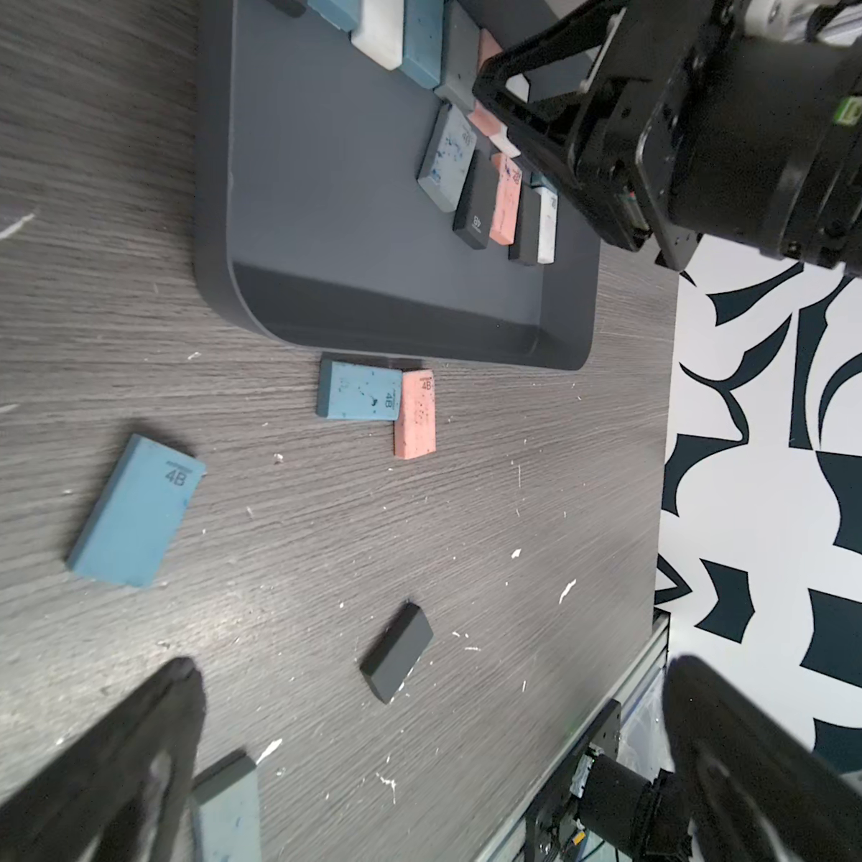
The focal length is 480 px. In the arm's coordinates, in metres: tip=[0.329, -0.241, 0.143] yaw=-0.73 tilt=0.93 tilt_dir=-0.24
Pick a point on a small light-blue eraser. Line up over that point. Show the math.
Small light-blue eraser: at (141, 507)
Spot straight below the gripper: (173, 549)
Error right in the picture ≈ -0.009 m
Error up in the picture ≈ 0.016 m
Picture right, in the arm's axes = (cos(yaw), sin(yaw)) = (cos(-0.73), sin(-0.73)) = (0.745, -0.667)
Picture up, in the arm's axes = (-sin(yaw), cos(yaw)) = (0.667, 0.745)
Move = error right × picture right + error up × picture up = -0.009 × (0.745, -0.667) + 0.016 × (0.667, 0.745) = (0.004, 0.018) m
New position = tip + move = (0.329, -0.241) + (0.004, 0.018) = (0.333, -0.223) m
Length of the move = √(0.004² + 0.018²) = 0.018 m
Lined up before moving (within 0.02 m)? 0.018 < 0.02, so yes
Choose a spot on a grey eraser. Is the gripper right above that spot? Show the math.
Grey eraser: at (462, 31)
Spot straight below the gripper: (173, 549)
Error right in the picture ≈ 0.151 m
Error up in the picture ≈ 0.227 m
Picture right, in the arm's axes = (cos(yaw), sin(yaw)) = (cos(-0.73), sin(-0.73)) = (0.745, -0.667)
Picture up, in the arm's axes = (-sin(yaw), cos(yaw)) = (0.667, 0.745)
Move = error right × picture right + error up × picture up = 0.151 × (0.745, -0.667) + 0.227 × (0.667, 0.745) = (0.264, 0.068) m
New position = tip + move = (0.329, -0.241) + (0.264, 0.068) = (0.593, -0.173) m
Length of the move = √(0.264² + 0.068²) = 0.273 m
Lined up (within 0.02 m)? 0.273 ≥ 0.02, so no
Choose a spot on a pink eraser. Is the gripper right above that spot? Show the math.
Pink eraser: at (414, 432)
Spot straight below the gripper: (173, 549)
Error right in the picture ≈ 0.125 m
Error up in the picture ≈ 0.028 m
Picture right, in the arm's axes = (cos(yaw), sin(yaw)) = (cos(-0.73), sin(-0.73)) = (0.745, -0.667)
Picture up, in the arm's axes = (-sin(yaw), cos(yaw)) = (0.667, 0.745)
Move = error right × picture right + error up × picture up = 0.125 × (0.745, -0.667) + 0.028 × (0.667, 0.745) = (0.112, -0.063) m
New position = tip + move = (0.329, -0.241) + (0.112, -0.063) = (0.441, -0.304) m
Length of the move = √(0.112² + (-0.063)²) = 0.129 m
Lined up (within 0.02 m)? 0.129 ≥ 0.02, so no
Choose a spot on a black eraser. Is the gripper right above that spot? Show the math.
Black eraser: at (404, 641)
Spot straight below the gripper: (173, 549)
Error right in the picture ≈ 0.122 m
Error up in the picture ≈ -0.083 m
Picture right, in the arm's axes = (cos(yaw), sin(yaw)) = (cos(-0.73), sin(-0.73)) = (0.745, -0.667)
Picture up, in the arm's axes = (-sin(yaw), cos(yaw)) = (0.667, 0.745)
Move = error right × picture right + error up × picture up = 0.122 × (0.745, -0.667) + (-0.083) × (0.667, 0.745) = (0.036, -0.143) m
New position = tip + move = (0.329, -0.241) + (0.036, -0.143) = (0.365, -0.384) m
Length of the move = √(0.036² + (-0.143)²) = 0.147 m
Lined up (within 0.02 m)? 0.147 ≥ 0.02, so no
